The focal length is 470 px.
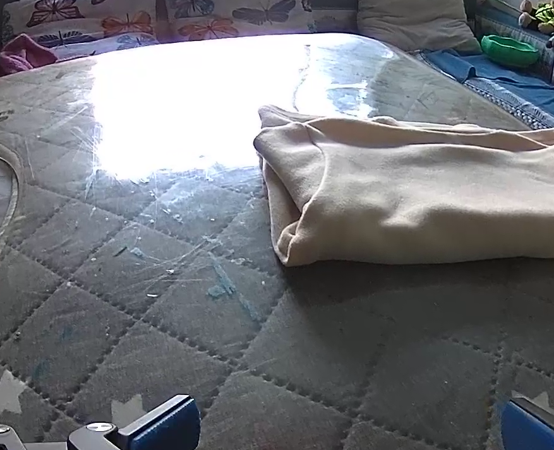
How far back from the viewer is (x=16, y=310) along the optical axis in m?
0.197

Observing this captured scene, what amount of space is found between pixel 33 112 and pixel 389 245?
0.365 m

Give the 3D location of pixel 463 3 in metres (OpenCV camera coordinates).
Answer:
(0.900, -1.177, 2.082)

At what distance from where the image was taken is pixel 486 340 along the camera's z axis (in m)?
0.190

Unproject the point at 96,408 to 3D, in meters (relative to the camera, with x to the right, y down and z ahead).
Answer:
(-0.070, 0.066, 0.157)

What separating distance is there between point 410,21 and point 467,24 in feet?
1.196

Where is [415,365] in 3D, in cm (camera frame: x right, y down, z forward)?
(5.6, 5.7, 17.9)

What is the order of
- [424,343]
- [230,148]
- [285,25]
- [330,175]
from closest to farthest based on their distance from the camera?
[424,343] → [330,175] → [230,148] → [285,25]

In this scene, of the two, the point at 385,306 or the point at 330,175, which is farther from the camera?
the point at 330,175

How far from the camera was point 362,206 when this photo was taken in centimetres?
22.0

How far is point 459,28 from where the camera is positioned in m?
1.978

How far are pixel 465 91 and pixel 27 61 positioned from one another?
4.545 feet

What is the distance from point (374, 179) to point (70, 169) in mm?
205

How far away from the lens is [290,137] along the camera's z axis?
0.280 m

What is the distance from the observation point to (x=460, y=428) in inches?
6.05

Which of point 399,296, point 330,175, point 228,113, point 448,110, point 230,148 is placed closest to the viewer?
point 399,296

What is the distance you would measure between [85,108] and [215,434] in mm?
345

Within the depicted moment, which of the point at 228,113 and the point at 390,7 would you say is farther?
the point at 390,7

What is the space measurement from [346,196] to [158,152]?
0.511 ft

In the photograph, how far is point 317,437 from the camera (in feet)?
0.497

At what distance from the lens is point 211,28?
173.1cm

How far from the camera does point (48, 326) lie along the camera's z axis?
0.621 feet
